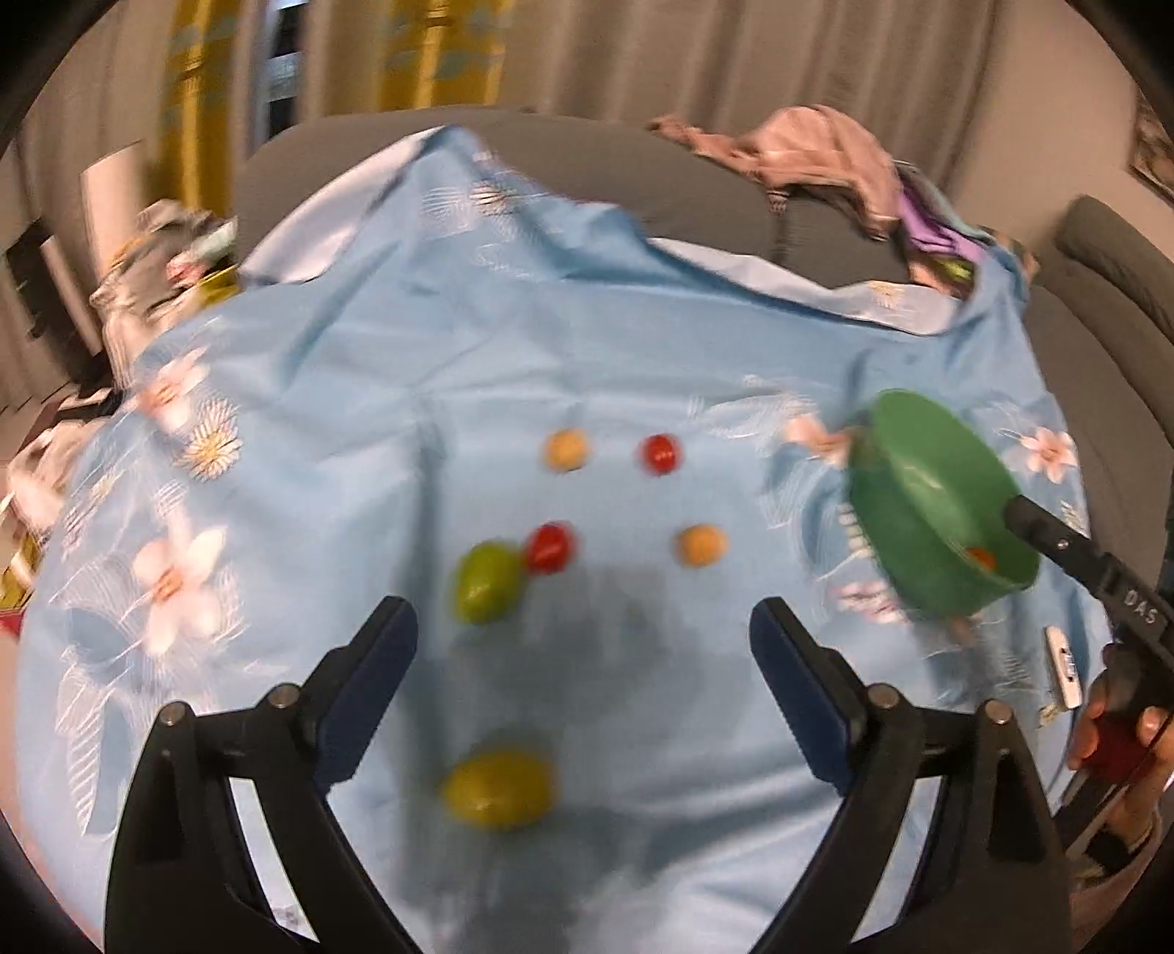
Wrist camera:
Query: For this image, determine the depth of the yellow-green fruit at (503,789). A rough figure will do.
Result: 14 cm
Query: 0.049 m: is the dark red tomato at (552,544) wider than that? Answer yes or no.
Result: No
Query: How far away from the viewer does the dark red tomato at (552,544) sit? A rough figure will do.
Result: 24 cm
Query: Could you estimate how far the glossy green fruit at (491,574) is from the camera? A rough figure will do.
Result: 21 cm
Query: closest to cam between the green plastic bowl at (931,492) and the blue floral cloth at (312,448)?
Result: The blue floral cloth
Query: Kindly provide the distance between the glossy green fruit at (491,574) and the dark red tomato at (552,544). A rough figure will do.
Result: 4 cm
